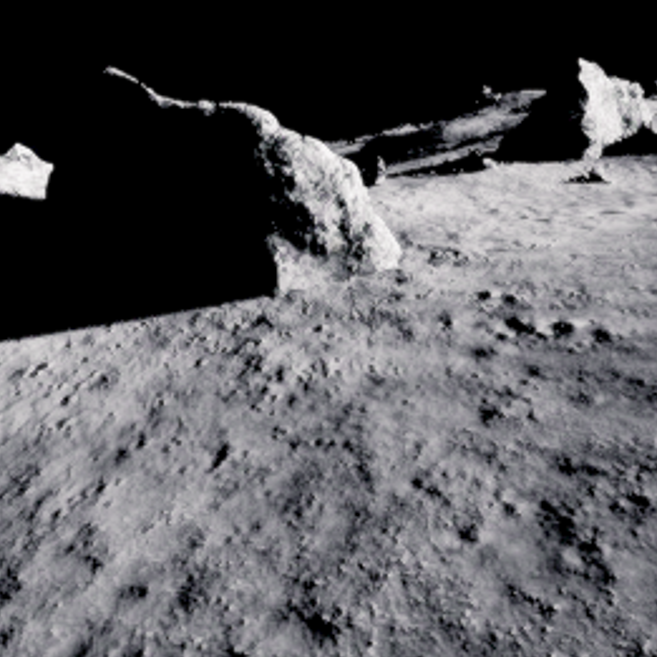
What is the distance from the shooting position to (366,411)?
580 inches

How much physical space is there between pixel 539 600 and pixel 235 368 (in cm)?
1086

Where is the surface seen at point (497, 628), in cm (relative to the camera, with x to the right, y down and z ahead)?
(173, 300, 840)

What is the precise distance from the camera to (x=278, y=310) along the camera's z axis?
73.6 ft

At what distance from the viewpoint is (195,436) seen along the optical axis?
15.2 meters

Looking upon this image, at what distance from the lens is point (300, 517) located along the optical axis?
38.0ft

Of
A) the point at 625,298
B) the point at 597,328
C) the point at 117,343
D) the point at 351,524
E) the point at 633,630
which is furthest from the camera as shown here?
the point at 117,343

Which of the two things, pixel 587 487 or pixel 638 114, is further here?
pixel 638 114

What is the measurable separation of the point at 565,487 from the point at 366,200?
1601 cm

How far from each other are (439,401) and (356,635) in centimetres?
613

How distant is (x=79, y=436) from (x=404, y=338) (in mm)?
7145

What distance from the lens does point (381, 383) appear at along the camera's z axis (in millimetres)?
15926

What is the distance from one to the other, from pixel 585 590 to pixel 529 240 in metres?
20.0

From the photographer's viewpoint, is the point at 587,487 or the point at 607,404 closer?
the point at 587,487

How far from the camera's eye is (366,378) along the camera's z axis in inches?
643

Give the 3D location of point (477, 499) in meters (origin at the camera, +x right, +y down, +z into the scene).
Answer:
(2.01, 2.25, 10.94)

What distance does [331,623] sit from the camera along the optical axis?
9.18m

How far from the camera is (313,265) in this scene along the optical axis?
2467 cm

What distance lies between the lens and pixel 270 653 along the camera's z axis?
8.93 metres

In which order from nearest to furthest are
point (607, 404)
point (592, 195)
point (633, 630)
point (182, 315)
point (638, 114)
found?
point (633, 630) → point (607, 404) → point (182, 315) → point (592, 195) → point (638, 114)

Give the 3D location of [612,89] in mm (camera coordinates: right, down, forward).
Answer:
(22159, -18658, 60086)

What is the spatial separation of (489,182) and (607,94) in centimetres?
1758
